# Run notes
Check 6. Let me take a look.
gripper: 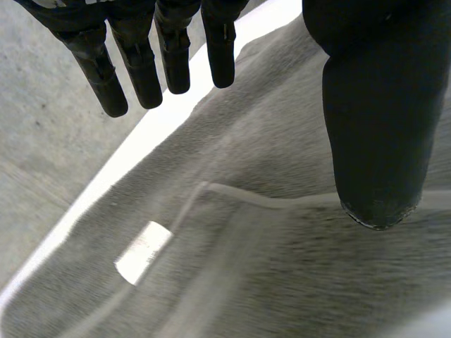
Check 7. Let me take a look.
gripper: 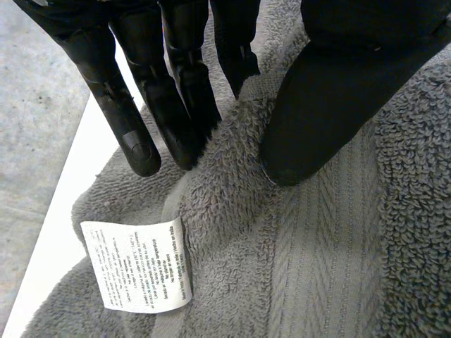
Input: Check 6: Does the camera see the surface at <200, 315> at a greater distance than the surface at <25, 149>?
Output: nope
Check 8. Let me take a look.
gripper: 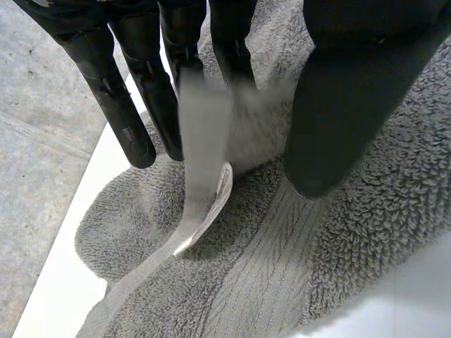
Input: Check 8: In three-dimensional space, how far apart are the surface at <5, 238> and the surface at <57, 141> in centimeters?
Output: Best guess: 18.5 centimetres.
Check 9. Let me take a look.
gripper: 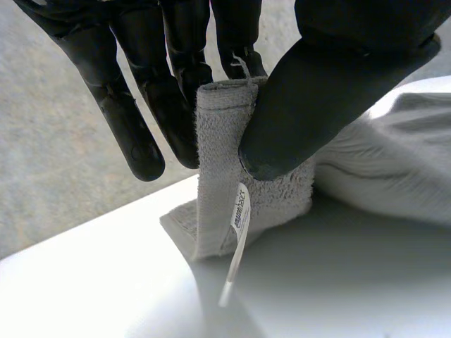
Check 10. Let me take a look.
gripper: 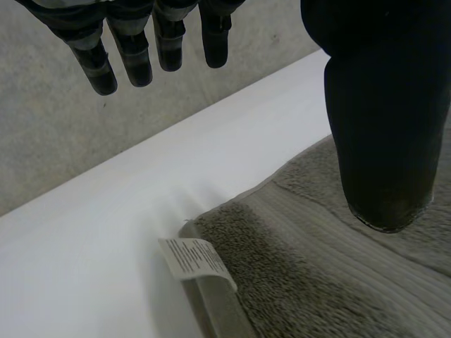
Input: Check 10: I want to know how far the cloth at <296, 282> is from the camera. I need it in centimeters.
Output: Roughly 18.1 centimetres from the viewpoint.
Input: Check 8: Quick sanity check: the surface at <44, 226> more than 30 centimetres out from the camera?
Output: yep
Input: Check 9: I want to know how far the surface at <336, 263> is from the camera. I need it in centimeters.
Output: About 22.9 centimetres.
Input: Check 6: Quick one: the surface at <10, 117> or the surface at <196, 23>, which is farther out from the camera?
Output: The surface at <196, 23> is further away.
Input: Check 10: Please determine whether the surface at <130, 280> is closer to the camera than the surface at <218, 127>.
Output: yep
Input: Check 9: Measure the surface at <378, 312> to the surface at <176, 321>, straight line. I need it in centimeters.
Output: Best guess: 15.3 centimetres.
